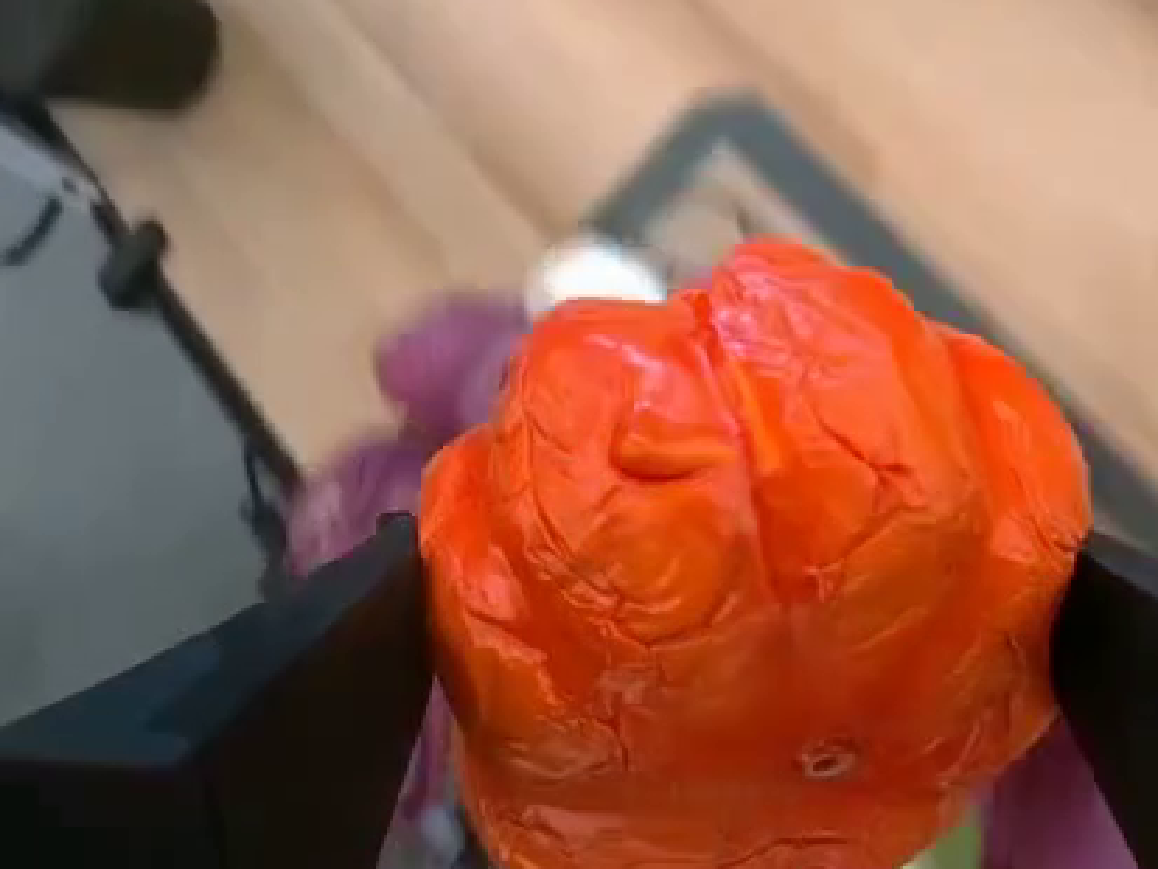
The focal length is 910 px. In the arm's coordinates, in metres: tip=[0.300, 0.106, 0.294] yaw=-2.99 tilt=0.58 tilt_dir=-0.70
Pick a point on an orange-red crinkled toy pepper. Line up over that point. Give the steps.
Orange-red crinkled toy pepper: at (750, 559)
Going straight down, the gripper lands at: (749, 552)
Gap right in the picture ~ 0.009 m
Gap up in the picture ~ 0.003 m
Picture right, in the arm's axes = (cos(yaw), sin(yaw)) = (cos(-2.99), sin(-2.99)) = (-0.989, -0.151)
Picture up, in the arm's axes = (-sin(yaw), cos(yaw)) = (0.151, -0.989)
Move = gap right * picture right + gap up * picture up = 0.009 * (-0.989, -0.151) + 0.003 * (0.151, -0.989) = (-0.008, -0.004) m
Target = tip + move = (0.300, 0.106) + (-0.008, -0.004) = (0.292, 0.102) m
Distance to move = sqrt((-0.008)**2 + (-0.004)**2) = 0.009 m
Lined up already (within 0.02 m)? 0.009 < 0.02, so yes
